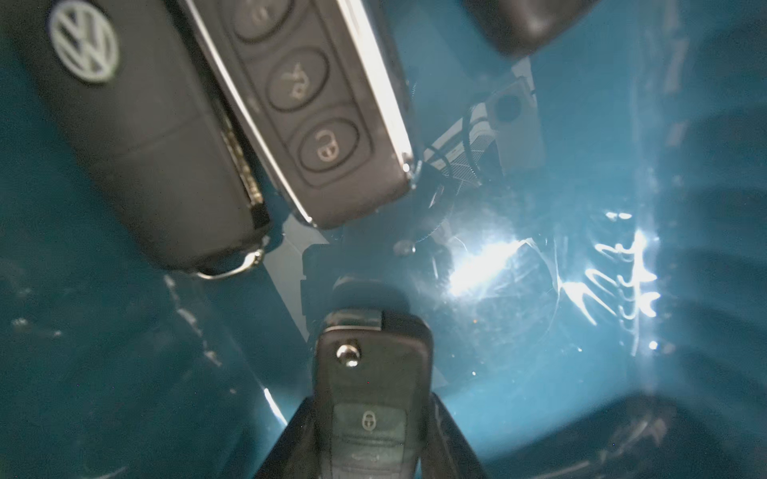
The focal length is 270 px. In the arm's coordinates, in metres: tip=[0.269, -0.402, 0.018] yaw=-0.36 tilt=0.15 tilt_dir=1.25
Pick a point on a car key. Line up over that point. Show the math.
Car key: pixel (374, 346)
Where the gripper would land: (374, 401)
Gap right in the image ≈ 0.000 m
Gap up in the image ≈ 0.032 m
Image right, in the arm's axes = (cos(yaw), sin(yaw)) = (cos(-0.36), sin(-0.36)) = (0.936, -0.352)
Image up, in the arm's axes = (-sin(yaw), cos(yaw)) = (0.352, 0.936)
Move = gap right × image right + gap up × image up = 0.000 × (0.936, -0.352) + 0.032 × (0.352, 0.936) = (0.011, 0.030) m
Goal = tip + move = (0.269, -0.402) + (0.011, 0.030) = (0.280, -0.372) m
Distance to move = √(0.011² + 0.030²) = 0.032 m
Already lined up (within 0.02 m)? 0.032 ≥ 0.02, so no
